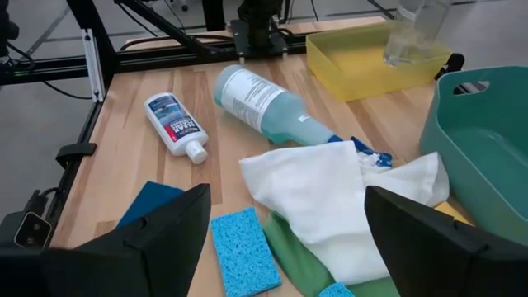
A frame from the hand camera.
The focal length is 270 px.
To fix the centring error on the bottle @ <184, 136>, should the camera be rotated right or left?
left
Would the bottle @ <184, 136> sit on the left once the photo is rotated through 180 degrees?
no
